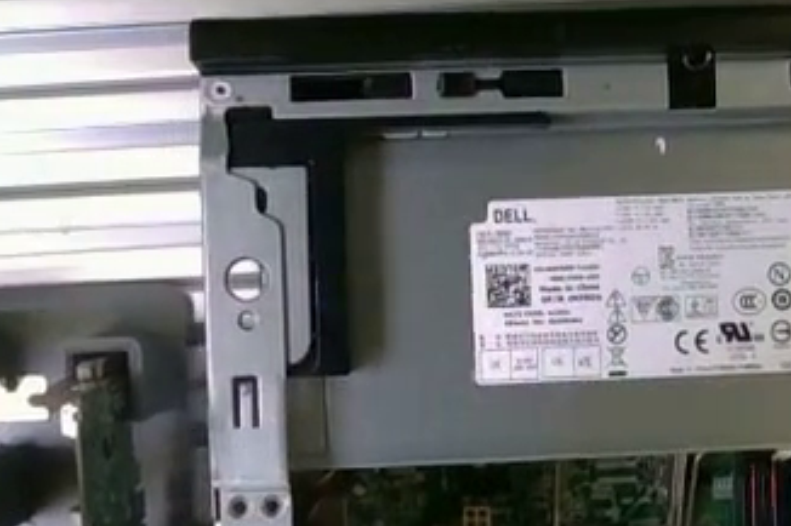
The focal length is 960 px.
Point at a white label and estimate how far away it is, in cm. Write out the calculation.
Pixel: (615, 289)
Opposite edges: (633, 197), (639, 379)
Apparent size = √((639 - 633)² + (379 - 197)²) = 182 px
Real size ≈ 4.2 cm
Distance from the camera = focal length × real size / apparent size = 960 × 4.2 / 182 = 22.2 cm
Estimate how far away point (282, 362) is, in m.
0.207
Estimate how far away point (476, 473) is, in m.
0.362
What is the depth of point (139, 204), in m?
0.375
